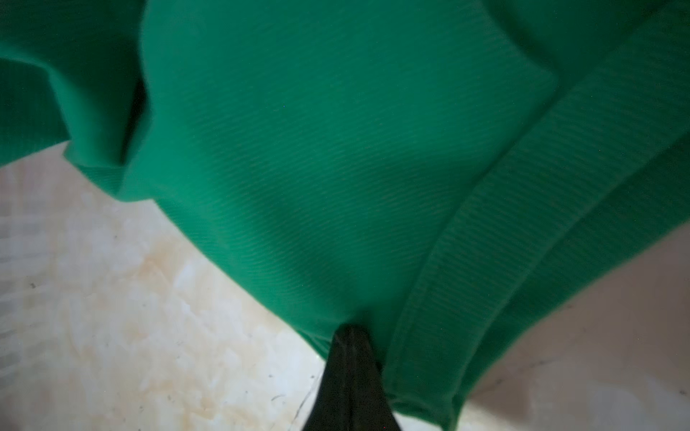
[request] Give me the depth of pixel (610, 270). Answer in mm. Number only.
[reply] 71
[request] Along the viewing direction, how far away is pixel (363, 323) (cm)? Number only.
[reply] 9.3
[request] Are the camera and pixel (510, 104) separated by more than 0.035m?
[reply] yes
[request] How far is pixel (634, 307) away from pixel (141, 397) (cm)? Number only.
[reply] 28.6
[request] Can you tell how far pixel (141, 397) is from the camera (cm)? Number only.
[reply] 18.2
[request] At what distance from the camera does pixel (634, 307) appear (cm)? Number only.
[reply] 7.2
